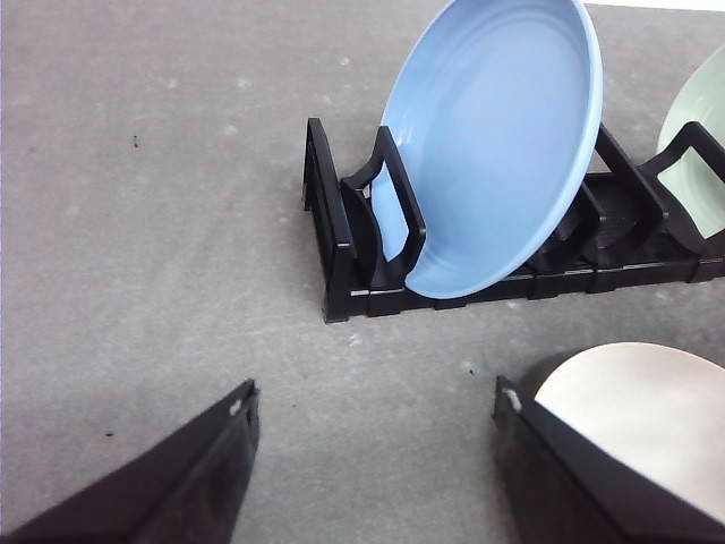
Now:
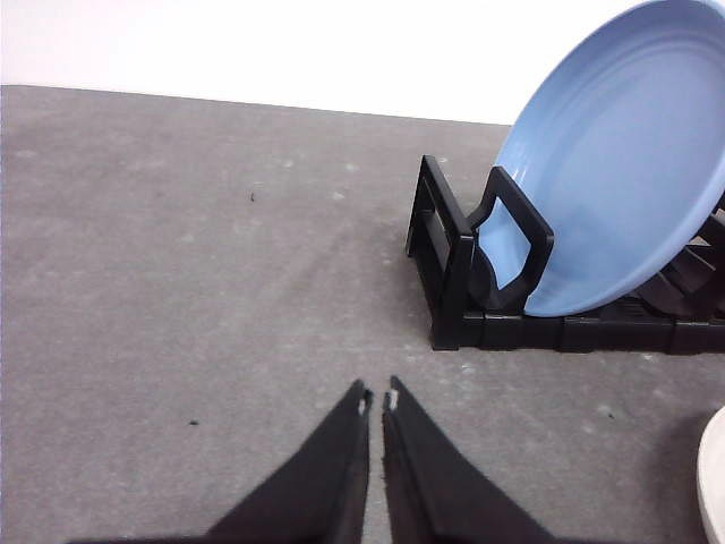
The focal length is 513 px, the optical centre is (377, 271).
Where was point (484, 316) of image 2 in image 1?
[369, 292]
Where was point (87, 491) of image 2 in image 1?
[28, 513]
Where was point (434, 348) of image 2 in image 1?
[326, 321]
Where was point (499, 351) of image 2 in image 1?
[384, 317]
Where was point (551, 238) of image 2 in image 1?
[423, 231]
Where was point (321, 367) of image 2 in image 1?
[222, 358]
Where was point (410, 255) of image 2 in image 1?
[306, 209]
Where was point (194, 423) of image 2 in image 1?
[109, 434]
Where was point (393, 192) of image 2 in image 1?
[290, 117]
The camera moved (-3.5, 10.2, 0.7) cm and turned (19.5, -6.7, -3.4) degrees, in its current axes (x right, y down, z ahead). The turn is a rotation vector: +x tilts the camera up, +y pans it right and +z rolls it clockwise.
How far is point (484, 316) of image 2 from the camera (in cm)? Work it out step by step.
In image 1: (369, 292)
Lens distortion: small
Corrected for the turn = (369, 292) rotated by (-19.5, 6.7, 3.4) degrees = (425, 479)
Parallax in y = 479 - 316 = 163 px
Pixels from centre = 479 - 271 = 208 px
Depth = (focal length · move down - pixels from centre · move ahead) / parallax = (513 · 10.2 - 208 · 0.7) / 163 = (5232.6 - 145.6) / 163 = 5087 / 163 = 31.2 cm
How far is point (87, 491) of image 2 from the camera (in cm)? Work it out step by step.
In image 1: (28, 513)
Lens distortion: small
Corrected for the turn = (28, 513) rotated by (-19.5, 6.7, 3.4) degrees = (17, 718)
Parallax in y = 718 - 491 = 227 px
Pixels from centre = 718 - 271 = 447 px
Depth = (focal length · move down - pixels from centre · move ahead) / parallax = (513 · 10.2 - 447 · 0.7) / 227 = (5232.6 - 312.9) / 227 = 4919.7 / 227 = 21.7 cm
